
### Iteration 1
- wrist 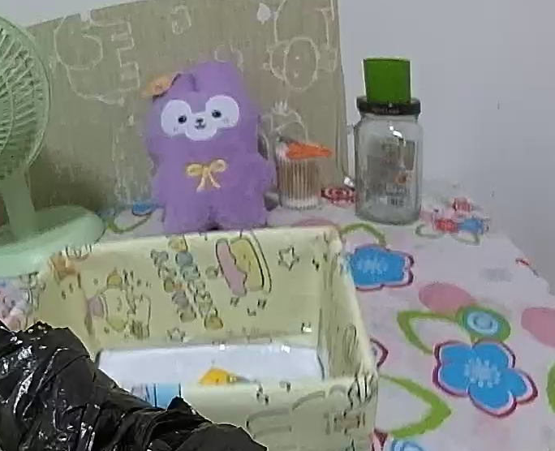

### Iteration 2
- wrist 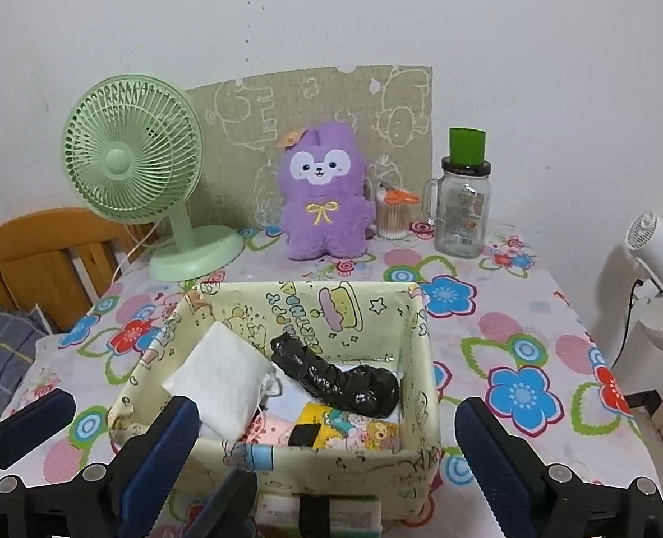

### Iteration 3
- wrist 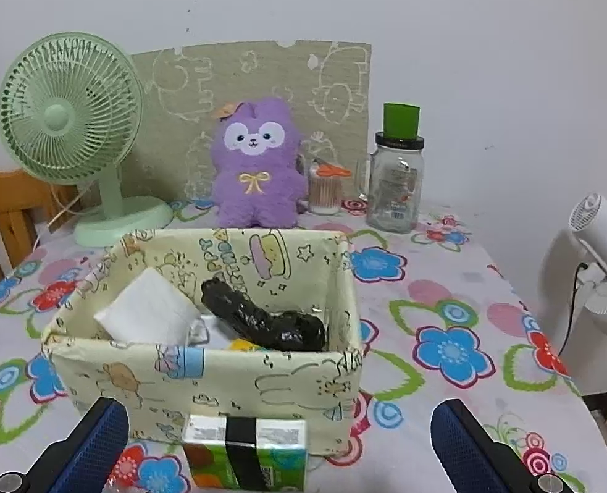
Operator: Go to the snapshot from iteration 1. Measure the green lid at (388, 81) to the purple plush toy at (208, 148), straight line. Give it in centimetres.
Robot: 21.0 centimeters
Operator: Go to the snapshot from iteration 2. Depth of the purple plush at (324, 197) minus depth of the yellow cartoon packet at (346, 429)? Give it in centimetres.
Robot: 26.9 centimeters
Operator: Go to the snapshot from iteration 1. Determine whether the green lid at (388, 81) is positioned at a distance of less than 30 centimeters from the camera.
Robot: No
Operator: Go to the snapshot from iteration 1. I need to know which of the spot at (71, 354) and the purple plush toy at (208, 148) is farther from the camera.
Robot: The purple plush toy at (208, 148)
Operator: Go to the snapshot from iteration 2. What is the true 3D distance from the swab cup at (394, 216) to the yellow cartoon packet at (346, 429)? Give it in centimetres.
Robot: 38.2 centimeters
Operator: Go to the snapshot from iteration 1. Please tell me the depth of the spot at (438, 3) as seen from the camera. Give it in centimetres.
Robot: 61.1 centimeters
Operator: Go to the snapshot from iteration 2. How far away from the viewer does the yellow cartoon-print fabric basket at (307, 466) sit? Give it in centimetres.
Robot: 14.9 centimeters
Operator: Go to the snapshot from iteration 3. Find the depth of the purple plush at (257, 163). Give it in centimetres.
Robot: 53.8 centimeters
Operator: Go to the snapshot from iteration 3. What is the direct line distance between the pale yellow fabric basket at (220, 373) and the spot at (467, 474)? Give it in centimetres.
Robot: 14.0 centimeters
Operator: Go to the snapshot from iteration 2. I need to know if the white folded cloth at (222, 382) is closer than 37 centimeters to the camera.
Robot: Yes
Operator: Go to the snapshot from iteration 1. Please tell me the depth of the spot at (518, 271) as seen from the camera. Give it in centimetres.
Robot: 47.0 centimeters
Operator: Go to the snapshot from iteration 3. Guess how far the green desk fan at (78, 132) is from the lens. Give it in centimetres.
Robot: 40.5 centimeters
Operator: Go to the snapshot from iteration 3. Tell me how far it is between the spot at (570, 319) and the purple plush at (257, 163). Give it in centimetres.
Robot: 64.9 centimeters
